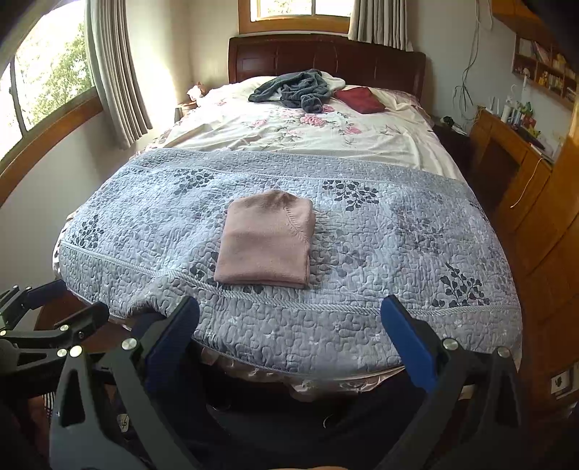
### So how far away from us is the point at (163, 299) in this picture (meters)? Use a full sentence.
The camera is separated from the point at (163, 299) by 0.441 meters.

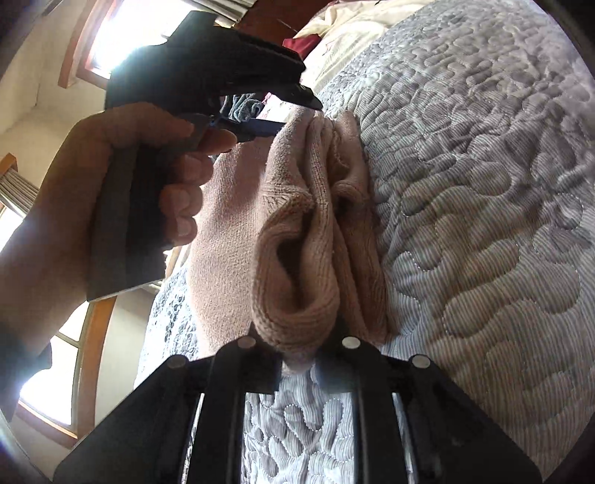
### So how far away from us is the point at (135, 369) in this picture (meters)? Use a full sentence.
The camera is separated from the point at (135, 369) by 1.111 meters.

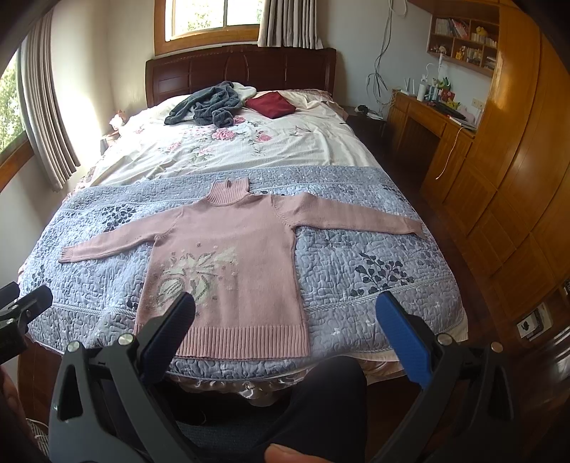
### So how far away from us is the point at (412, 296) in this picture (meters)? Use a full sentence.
The camera is separated from the point at (412, 296) by 0.501 meters.

